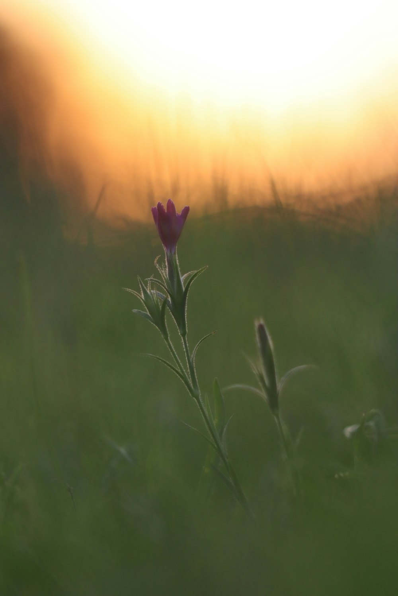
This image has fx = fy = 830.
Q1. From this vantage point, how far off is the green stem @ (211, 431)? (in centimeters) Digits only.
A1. 17

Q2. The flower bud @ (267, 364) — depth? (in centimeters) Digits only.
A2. 18

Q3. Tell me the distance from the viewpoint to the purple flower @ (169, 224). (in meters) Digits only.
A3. 0.18

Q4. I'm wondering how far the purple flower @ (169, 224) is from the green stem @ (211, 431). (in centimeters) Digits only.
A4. 5

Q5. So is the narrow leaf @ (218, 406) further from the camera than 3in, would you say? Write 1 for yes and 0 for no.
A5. 1

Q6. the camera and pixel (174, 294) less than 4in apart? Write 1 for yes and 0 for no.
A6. 0

